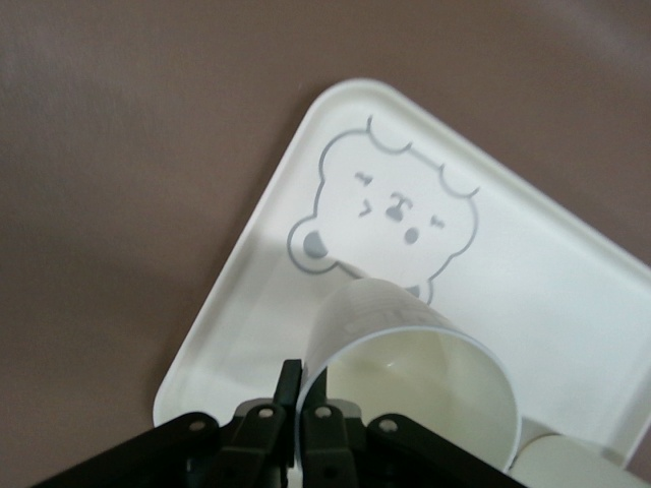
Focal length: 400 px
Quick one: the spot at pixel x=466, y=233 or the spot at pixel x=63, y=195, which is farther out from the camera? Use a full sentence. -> Of the spot at pixel x=63, y=195 and the spot at pixel x=466, y=233, the camera is farther from the spot at pixel x=466, y=233.
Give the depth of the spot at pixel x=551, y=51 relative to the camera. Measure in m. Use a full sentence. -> The distance between the camera and the spot at pixel x=551, y=51 comes out to 0.231 m.
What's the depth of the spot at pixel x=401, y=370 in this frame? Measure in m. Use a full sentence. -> The spot at pixel x=401, y=370 appears at a camera distance of 0.217 m.
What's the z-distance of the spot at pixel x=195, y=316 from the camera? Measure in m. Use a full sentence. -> In camera coordinates, the spot at pixel x=195, y=316 has a depth of 0.208 m.
